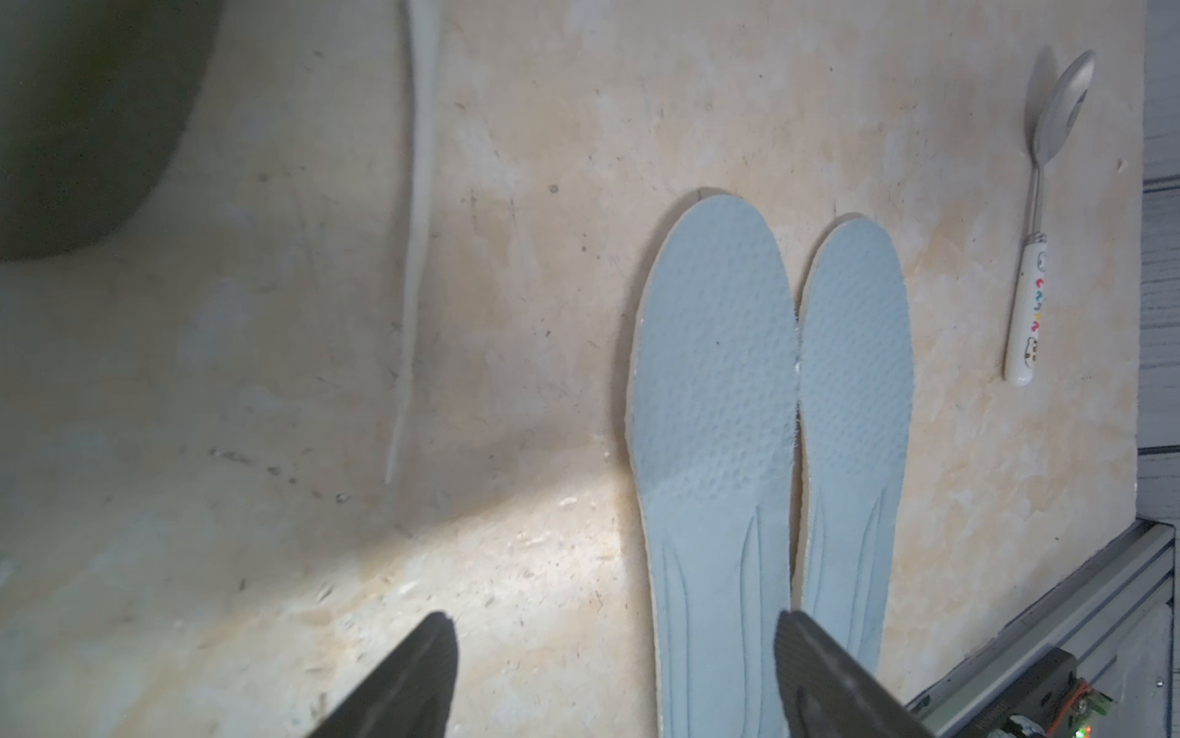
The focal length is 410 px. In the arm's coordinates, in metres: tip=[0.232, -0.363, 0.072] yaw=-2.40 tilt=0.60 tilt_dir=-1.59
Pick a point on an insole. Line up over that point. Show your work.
Insole: pixel (715, 352)
Going straight down, the gripper lands at: (537, 538)
Gap right in the image ≈ 0.072 m
Gap up in the image ≈ 0.061 m
Image right, in the arm's axes = (cos(yaw), sin(yaw)) = (cos(-2.40), sin(-2.40)) = (-0.737, -0.675)
Image up, in the arm's axes = (-sin(yaw), cos(yaw)) = (0.675, -0.737)
Move = gap right × image right + gap up × image up = 0.072 × (-0.737, -0.675) + 0.061 × (0.675, -0.737) = (-0.012, -0.094) m
New position = tip + move = (0.232, -0.363) + (-0.012, -0.094) = (0.220, -0.457) m
Length of the move = √((-0.012)² + (-0.094)²) = 0.095 m
Lined up to begin with (within 0.02 m)? 0.095 ≥ 0.02, so no
